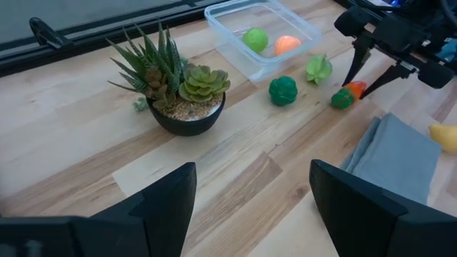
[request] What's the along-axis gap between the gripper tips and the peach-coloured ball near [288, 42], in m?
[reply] 0.363m or so.
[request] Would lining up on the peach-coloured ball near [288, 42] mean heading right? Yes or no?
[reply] Yes.
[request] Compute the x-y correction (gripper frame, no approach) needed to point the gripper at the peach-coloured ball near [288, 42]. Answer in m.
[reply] Move the gripper 0.095m right and 0.064m up.
